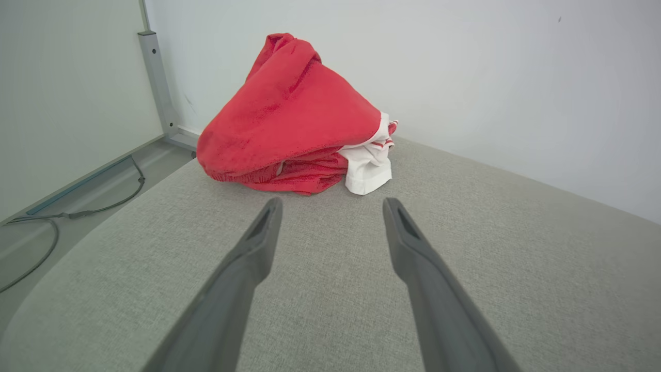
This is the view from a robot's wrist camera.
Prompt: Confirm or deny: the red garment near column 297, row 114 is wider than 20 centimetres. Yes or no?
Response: no

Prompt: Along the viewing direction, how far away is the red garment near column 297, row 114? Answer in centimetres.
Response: 27 centimetres

